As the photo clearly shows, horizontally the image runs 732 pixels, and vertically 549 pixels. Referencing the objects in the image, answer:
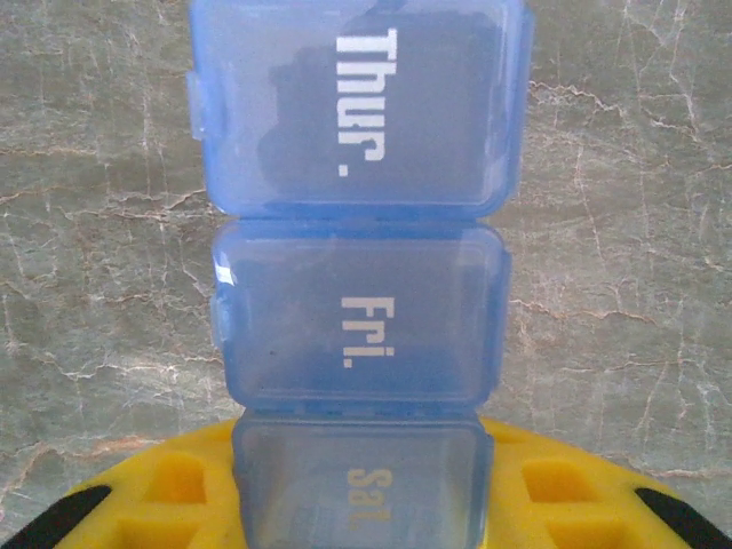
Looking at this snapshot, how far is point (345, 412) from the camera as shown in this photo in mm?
66

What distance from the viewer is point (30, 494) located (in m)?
0.174

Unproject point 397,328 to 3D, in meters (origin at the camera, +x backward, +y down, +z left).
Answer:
(-0.062, 0.008, -0.004)

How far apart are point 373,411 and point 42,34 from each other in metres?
0.173

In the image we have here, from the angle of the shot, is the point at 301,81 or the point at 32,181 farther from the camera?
the point at 32,181

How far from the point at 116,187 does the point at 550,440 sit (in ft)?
0.511

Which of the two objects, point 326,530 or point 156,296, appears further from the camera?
point 156,296

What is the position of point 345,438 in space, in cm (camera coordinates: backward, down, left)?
(-6.7, 2.5, 0.4)

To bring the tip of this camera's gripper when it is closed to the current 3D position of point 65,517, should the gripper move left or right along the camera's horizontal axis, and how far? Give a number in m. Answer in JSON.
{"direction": "left", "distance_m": 0.040}

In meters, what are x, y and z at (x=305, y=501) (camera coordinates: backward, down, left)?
(-0.068, 0.036, 0.010)

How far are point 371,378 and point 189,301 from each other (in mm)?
116

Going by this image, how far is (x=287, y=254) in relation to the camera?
0.060 m

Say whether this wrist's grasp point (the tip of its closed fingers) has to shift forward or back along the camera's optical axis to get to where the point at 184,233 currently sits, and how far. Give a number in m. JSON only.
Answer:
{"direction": "forward", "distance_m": 0.063}

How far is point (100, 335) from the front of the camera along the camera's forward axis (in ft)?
0.536

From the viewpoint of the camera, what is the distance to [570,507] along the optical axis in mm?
60

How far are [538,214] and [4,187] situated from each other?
0.187 metres

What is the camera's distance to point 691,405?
0.503 feet

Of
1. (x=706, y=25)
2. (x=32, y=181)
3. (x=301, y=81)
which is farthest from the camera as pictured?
(x=32, y=181)

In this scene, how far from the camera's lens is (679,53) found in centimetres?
13.9

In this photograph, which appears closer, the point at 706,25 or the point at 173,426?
the point at 706,25

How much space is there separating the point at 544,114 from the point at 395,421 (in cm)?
11.9

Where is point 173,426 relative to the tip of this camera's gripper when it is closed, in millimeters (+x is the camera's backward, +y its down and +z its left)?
(-73, 23, 74)

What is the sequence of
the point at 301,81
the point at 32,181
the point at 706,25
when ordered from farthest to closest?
the point at 32,181 > the point at 706,25 > the point at 301,81

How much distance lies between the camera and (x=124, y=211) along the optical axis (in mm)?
157

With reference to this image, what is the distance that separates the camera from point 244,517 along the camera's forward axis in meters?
0.074

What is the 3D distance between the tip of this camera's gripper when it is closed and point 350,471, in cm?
2.6
